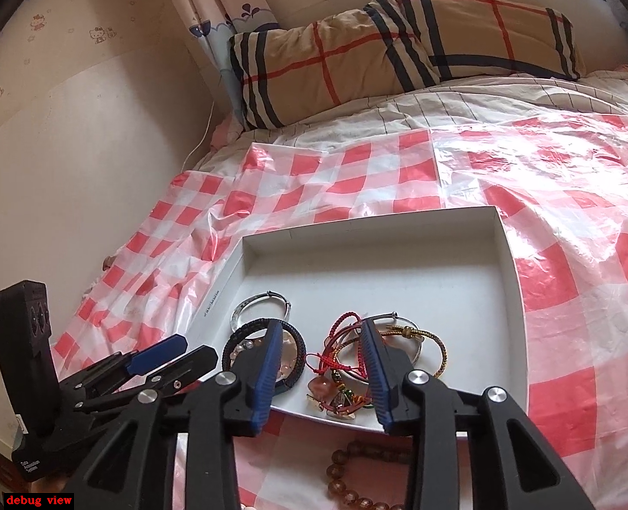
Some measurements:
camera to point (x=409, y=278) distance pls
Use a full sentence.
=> In this image, the depth of point (x=409, y=278) is roughly 8.8 inches.
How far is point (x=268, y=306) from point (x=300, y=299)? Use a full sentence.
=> The actual distance between point (x=268, y=306) and point (x=300, y=299) is close to 1.5 inches.
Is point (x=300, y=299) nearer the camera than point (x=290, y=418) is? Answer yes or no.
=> no
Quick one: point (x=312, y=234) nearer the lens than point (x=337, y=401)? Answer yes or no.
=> no
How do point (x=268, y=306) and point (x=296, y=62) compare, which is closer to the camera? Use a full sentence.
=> Weighing point (x=268, y=306) against point (x=296, y=62) for camera distance, the nearer is point (x=268, y=306).
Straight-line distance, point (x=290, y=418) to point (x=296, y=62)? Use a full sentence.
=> Point (x=290, y=418) and point (x=296, y=62) are 33.9 inches apart.
